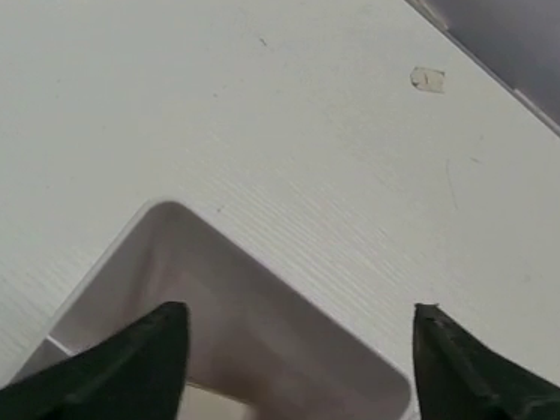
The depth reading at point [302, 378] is 0.208 meters.
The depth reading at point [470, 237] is 0.376 meters.
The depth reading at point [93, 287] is 0.168 meters.
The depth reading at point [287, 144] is 0.361 meters.
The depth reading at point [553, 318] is 0.368 meters.
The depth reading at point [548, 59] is 0.460 meters.
